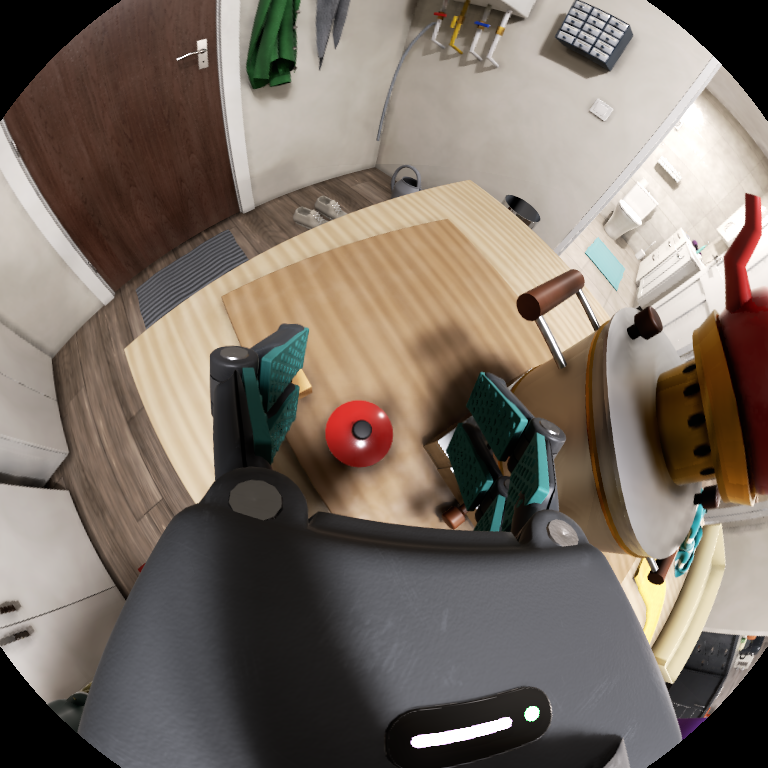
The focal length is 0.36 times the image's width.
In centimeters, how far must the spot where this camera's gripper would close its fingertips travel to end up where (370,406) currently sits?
14.7

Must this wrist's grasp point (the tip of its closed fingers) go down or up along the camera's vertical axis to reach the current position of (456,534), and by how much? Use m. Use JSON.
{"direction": "down", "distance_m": 0.016}

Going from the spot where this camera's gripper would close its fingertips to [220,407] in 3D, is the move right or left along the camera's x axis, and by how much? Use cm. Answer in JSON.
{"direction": "left", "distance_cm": 4.1}

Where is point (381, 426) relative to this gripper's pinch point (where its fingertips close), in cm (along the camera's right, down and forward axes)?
(-0.3, 3.0, 13.9)

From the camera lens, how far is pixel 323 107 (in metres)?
0.97

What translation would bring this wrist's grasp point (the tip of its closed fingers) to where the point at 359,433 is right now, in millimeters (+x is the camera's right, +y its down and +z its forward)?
(-22, 33, 114)

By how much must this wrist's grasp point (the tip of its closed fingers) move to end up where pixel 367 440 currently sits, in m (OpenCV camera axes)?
(-0.016, 0.042, 0.130)

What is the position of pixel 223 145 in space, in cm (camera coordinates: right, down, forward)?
(-78.3, -116.3, 85.1)

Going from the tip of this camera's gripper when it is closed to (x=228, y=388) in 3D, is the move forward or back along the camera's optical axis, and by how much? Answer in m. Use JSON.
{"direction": "back", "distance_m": 0.062}

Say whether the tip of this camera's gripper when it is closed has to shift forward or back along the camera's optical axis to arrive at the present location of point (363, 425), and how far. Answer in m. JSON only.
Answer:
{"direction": "forward", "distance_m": 0.117}

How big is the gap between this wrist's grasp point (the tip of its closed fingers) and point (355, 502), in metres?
0.17

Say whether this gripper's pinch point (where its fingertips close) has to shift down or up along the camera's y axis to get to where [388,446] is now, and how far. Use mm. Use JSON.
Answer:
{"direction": "down", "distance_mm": 50}

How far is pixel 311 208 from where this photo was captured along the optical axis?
54.78 inches

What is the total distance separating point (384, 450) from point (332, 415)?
6.0 cm

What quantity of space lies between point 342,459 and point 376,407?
0.06m

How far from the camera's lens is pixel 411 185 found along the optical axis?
1430 millimetres

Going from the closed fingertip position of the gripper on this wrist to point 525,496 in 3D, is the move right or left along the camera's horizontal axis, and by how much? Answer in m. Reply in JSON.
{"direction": "right", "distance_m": 0.036}

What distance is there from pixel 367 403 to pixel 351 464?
0.203 feet

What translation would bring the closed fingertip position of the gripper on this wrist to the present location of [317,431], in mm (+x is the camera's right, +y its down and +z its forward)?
(-66, 36, 140)

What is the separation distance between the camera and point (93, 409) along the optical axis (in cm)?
80.9
